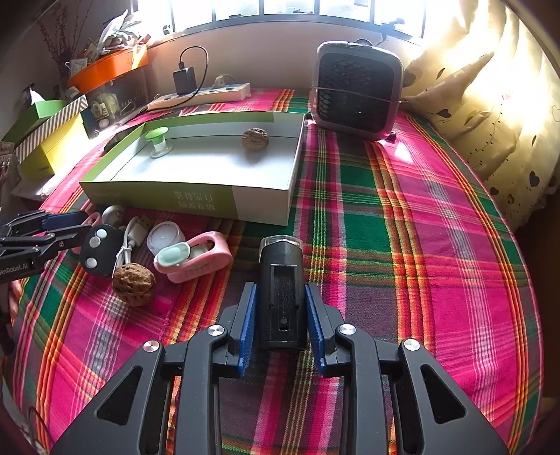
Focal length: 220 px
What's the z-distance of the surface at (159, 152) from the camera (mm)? 241 millimeters.
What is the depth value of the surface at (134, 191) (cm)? 15.8 centimeters.
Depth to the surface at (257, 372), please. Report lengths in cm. 10.0 centimeters.
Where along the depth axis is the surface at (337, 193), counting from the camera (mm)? 188 millimeters.
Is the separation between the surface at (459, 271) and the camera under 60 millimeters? Nope.
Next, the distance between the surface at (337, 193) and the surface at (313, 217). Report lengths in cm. 4.1 centimeters.
